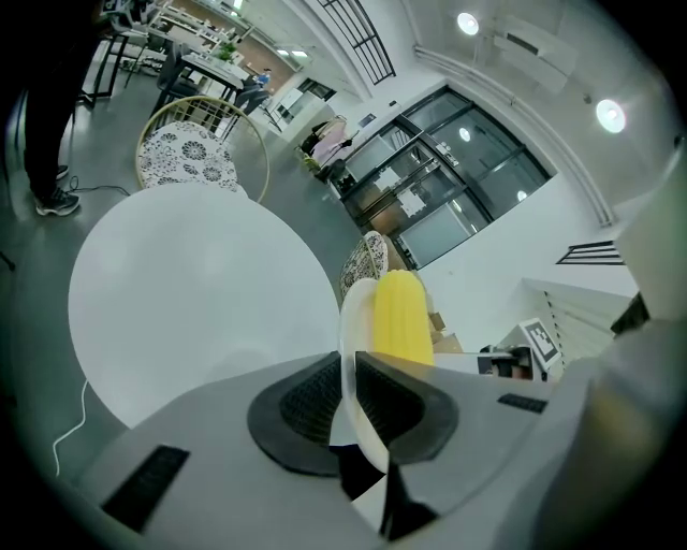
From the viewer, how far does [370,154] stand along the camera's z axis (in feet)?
11.748

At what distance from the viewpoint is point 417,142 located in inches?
121.70

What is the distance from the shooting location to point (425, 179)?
10.244ft

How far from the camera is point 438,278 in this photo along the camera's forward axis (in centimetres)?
282.8

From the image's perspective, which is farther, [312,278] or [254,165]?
[254,165]

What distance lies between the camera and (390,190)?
136.42 inches

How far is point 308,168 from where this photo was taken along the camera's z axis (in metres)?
3.436

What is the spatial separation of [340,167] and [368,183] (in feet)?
2.775

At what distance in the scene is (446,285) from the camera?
2761 millimetres

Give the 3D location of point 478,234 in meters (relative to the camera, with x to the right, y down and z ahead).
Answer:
(2.415, -0.712, 2.452)

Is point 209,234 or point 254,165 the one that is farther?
point 254,165

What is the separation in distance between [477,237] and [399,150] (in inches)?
104.53

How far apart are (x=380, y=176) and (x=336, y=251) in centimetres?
258.2

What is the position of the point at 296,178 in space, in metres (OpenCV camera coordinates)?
(-0.898, -1.724, 2.640)

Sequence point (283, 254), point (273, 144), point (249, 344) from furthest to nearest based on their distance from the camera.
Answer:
point (273, 144), point (283, 254), point (249, 344)

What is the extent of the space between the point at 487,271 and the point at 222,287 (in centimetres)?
349.5

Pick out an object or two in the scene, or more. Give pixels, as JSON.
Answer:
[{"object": "corn", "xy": [400, 318]}]

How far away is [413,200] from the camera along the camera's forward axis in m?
3.272
